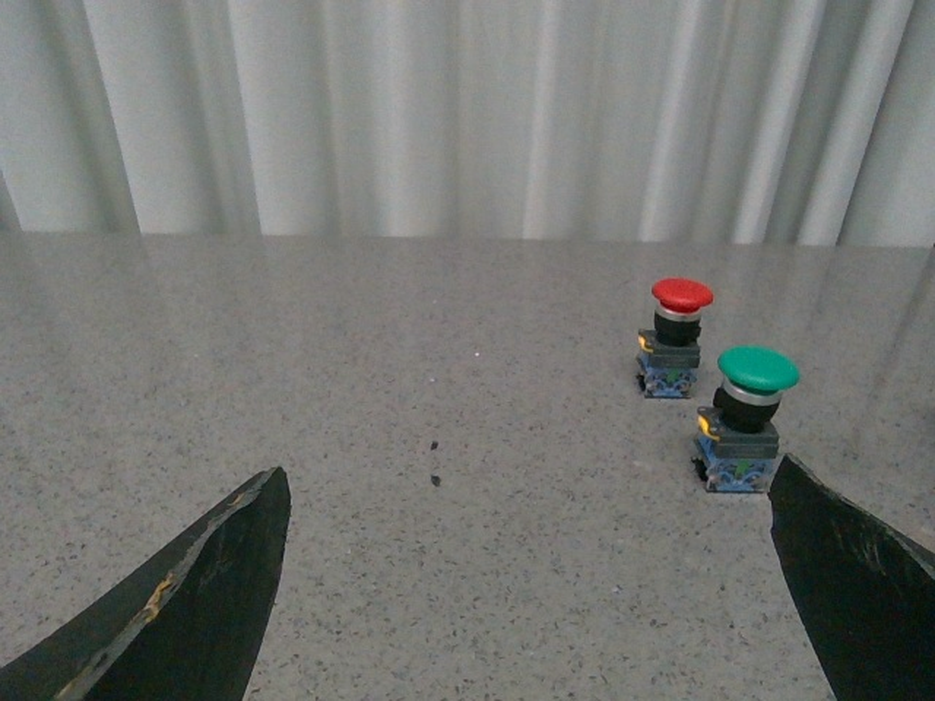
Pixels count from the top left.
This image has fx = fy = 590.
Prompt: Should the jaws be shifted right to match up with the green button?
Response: Yes.

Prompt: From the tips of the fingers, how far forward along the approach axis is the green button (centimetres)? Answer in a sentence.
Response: Depth-wise, along the approach, the green button lies in front of the fingers by 17.4cm.

